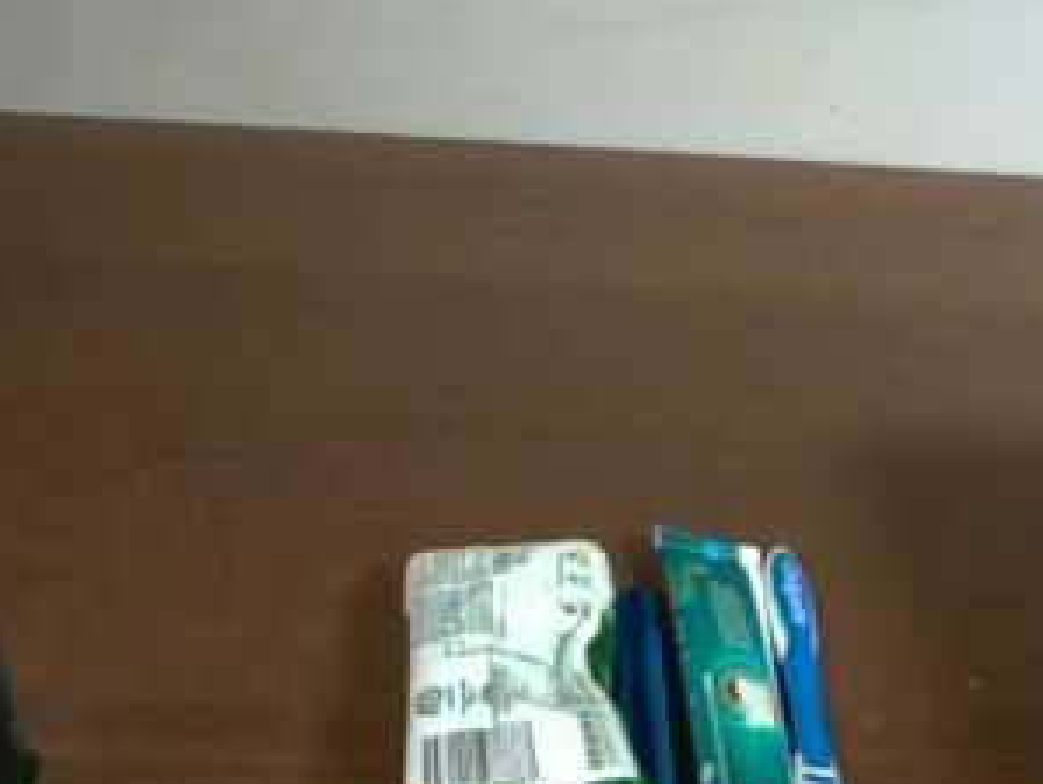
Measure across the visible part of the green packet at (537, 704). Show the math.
Actual span: about 4.7 cm
Edge pixels: (408, 714), (610, 699)
Span in pixels = sqrt((610 - 408)^2 + (714 - 699)^2) = 203 px
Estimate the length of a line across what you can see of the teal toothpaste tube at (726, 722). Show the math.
Actual span: about 2.2 cm
Edge pixels: (692, 728), (778, 714)
Span in pixels = sqrt((778 - 692)^2 + (728 - 714)^2) = 87 px
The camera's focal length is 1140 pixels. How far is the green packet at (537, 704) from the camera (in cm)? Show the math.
Distance from the camera = focal length * actual span / span in pixels = 1140 * 4.7 / 203 = 26.4 cm
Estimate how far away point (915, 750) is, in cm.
29.7
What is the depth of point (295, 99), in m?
0.62
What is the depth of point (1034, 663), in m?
0.33
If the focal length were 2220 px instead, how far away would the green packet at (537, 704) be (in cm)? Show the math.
Distance from the camera = focal length * actual span / span in pixels = 2220 * 4.7 / 203 = 51.4 cm
